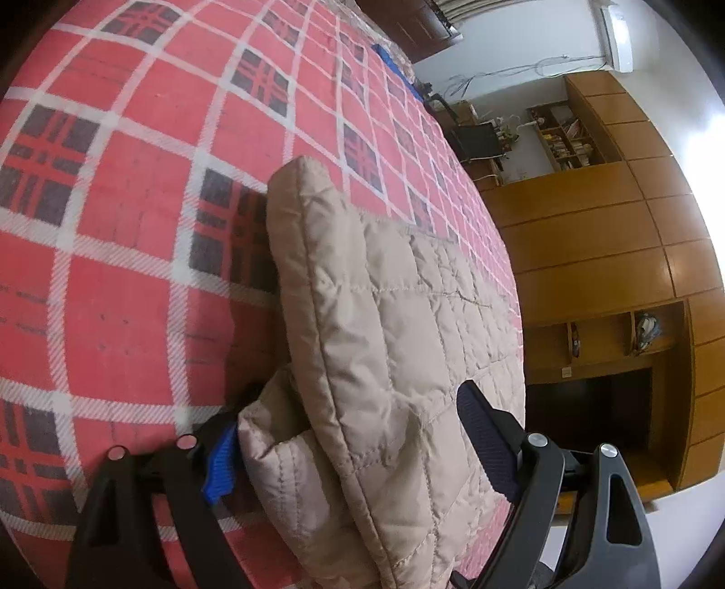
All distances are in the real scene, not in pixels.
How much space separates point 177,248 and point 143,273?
1.8 centimetres

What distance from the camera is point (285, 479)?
0.085m

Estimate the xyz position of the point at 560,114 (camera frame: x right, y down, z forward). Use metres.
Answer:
(2.015, -1.985, 1.790)

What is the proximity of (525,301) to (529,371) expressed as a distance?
0.578 meters

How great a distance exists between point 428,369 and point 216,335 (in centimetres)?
11.0

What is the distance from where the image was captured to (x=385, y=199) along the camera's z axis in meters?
0.221

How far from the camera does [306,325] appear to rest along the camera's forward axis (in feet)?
0.322

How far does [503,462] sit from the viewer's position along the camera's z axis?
0.245ft

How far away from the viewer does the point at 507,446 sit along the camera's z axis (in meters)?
0.075

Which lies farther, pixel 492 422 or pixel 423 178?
pixel 423 178

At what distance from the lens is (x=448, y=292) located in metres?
0.209

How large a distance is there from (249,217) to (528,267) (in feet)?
6.270

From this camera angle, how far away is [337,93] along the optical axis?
191 millimetres

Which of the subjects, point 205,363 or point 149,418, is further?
point 205,363

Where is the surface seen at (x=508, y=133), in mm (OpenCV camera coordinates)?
(1512, -1827, 2225)

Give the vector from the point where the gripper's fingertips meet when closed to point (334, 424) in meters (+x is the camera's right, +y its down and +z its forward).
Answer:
(-0.011, 0.008, -0.038)

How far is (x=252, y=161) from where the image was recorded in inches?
4.75

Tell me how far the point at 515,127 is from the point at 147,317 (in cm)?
326.6

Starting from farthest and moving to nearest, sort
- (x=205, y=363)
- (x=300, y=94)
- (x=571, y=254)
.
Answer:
(x=571, y=254)
(x=300, y=94)
(x=205, y=363)

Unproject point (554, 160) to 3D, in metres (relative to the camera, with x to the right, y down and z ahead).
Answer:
(1.773, -1.369, 1.869)

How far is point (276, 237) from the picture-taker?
0.105 metres

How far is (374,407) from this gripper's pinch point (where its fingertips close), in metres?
0.026

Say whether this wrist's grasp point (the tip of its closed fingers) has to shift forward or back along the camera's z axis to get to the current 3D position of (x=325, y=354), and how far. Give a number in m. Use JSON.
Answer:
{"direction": "back", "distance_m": 0.034}

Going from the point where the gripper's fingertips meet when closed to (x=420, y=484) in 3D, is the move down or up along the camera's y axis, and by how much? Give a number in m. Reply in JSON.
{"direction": "down", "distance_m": 0.049}

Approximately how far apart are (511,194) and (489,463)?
7.203 feet

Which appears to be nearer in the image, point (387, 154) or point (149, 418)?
point (149, 418)

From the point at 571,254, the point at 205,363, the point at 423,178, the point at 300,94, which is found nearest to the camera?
the point at 205,363
